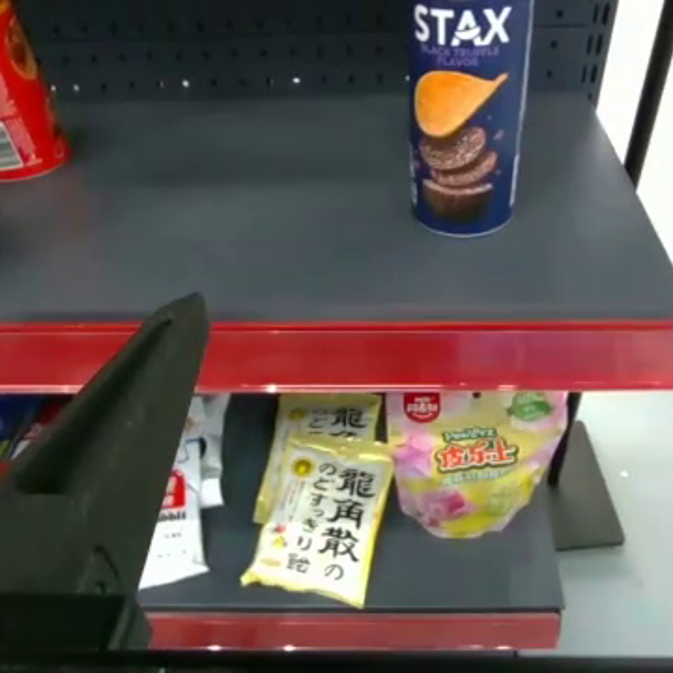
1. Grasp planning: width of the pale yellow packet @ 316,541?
About 122 mm
